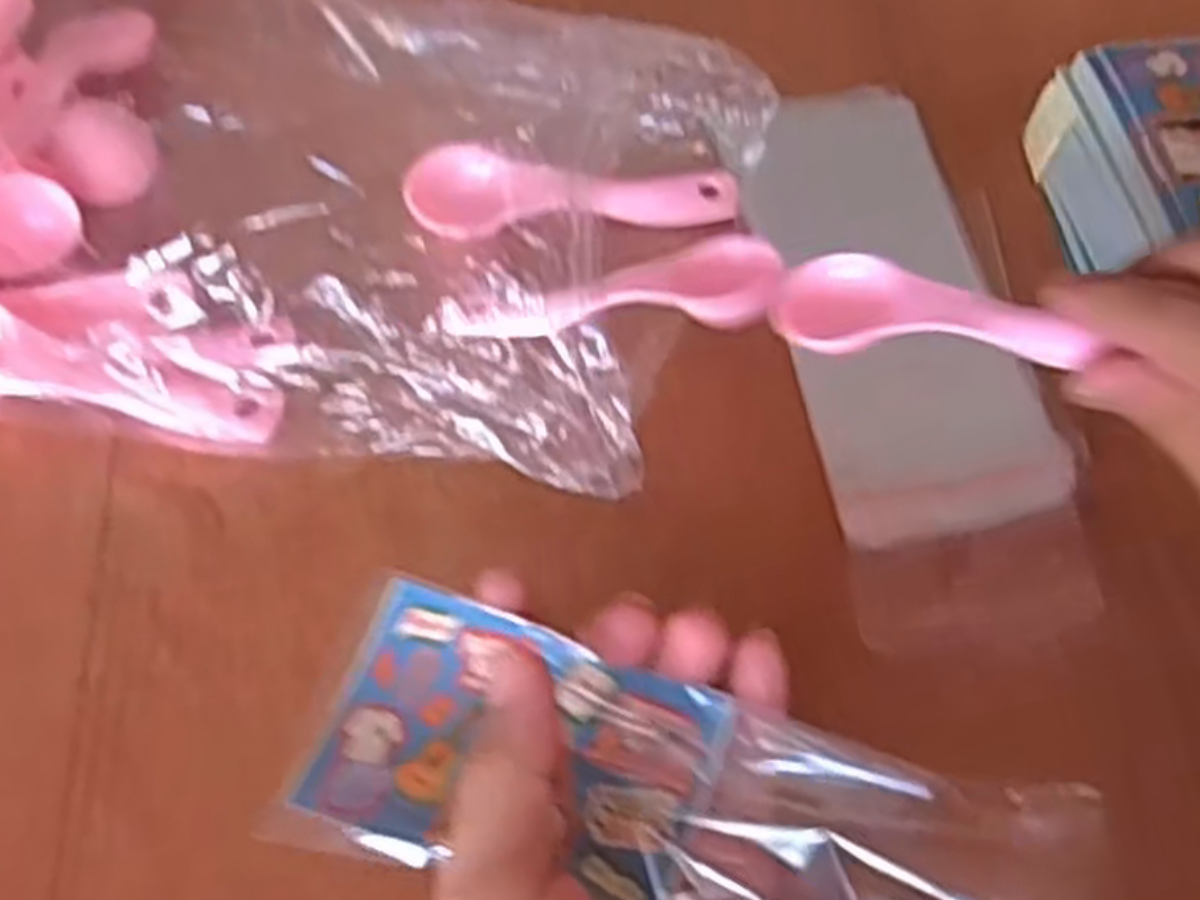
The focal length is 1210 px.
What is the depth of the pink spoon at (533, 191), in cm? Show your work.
Edges: (402, 191), (738, 191)
Real size across the line of sight ≈ 11.5 cm
Size in pixels = 738 - 402 = 336 px
Distance from the camera = focal length × real size / size in pixels = 1210 × 11.5 / 336 = 41.4 cm
